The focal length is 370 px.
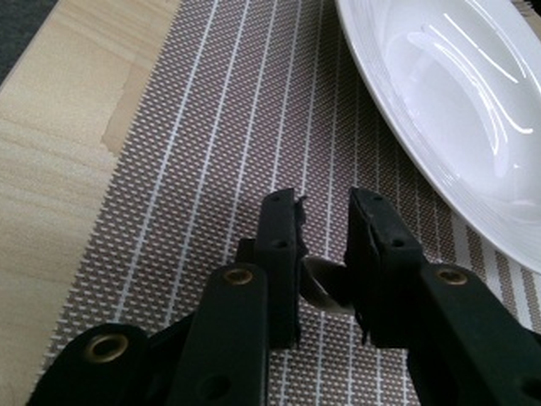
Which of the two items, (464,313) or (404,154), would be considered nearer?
(464,313)

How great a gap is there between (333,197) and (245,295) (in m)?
0.088

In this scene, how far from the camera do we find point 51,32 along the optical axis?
116 mm

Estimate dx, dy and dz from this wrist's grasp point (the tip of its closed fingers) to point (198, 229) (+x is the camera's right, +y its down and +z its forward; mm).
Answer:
(-39, 2, 4)

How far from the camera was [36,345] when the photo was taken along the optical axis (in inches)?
3.43

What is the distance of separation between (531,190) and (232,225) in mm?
182

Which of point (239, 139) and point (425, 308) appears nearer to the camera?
point (425, 308)

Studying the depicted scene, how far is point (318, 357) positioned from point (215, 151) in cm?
7.8

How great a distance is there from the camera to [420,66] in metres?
0.208

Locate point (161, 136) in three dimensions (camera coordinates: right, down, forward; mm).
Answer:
(-35, -22, 121)

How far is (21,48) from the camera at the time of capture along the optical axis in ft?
2.416

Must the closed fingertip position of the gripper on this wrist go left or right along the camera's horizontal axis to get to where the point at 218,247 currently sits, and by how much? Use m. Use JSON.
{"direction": "left", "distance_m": 0.033}

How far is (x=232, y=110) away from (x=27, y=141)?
0.065 m

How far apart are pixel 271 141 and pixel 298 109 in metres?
0.024

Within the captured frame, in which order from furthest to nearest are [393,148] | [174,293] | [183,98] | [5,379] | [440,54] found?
[440,54] > [393,148] > [183,98] > [174,293] > [5,379]

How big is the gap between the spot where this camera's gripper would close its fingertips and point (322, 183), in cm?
3.8

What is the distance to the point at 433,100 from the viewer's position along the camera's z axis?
20.2cm

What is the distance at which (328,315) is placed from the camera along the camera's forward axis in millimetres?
129

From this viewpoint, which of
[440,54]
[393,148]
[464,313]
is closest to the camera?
[464,313]

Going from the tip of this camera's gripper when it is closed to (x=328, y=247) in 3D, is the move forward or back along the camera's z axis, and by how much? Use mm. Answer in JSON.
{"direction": "forward", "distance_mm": 20}

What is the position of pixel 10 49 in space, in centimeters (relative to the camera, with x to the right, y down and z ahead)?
(-49.8, -29.4, 72.6)

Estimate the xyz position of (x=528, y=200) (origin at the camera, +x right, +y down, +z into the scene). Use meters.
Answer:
(0.143, -0.001, 0.194)

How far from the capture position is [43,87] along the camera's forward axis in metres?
0.109

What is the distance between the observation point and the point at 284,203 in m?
0.093

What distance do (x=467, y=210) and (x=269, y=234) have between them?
8.7 cm

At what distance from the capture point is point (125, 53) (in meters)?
0.125

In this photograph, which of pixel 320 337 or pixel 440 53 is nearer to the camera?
pixel 320 337
